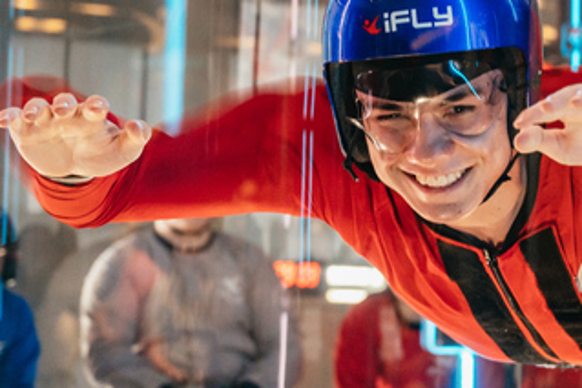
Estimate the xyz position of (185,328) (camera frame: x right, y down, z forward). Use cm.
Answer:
(-24, 31, 262)

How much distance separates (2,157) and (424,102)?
5.06 ft

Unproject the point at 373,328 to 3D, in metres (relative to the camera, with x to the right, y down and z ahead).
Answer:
(0.20, 0.33, 2.68)

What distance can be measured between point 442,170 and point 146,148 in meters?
0.42

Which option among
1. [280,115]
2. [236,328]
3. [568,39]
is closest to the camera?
[280,115]

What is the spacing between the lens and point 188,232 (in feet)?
8.28

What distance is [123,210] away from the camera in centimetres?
155

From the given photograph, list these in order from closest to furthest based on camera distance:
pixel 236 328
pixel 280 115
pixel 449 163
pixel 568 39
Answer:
pixel 449 163 < pixel 280 115 < pixel 568 39 < pixel 236 328

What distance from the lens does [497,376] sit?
2695 millimetres

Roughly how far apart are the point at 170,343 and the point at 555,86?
143 centimetres

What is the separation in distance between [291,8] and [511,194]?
3.46ft

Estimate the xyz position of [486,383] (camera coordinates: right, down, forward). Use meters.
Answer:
(0.48, 0.47, 2.70)

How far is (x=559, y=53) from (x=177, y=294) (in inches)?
41.3

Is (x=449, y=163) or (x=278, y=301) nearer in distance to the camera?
(x=449, y=163)

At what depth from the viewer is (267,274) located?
2484mm

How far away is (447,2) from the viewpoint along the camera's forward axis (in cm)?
131

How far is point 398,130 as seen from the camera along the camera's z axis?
4.42 ft

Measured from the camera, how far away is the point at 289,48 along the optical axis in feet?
7.68

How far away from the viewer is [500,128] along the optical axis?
1.36m

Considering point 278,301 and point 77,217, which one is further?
point 278,301

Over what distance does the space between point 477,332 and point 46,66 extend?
1365mm

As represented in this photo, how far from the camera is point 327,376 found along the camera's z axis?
2627 millimetres

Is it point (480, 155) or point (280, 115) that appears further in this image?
point (280, 115)
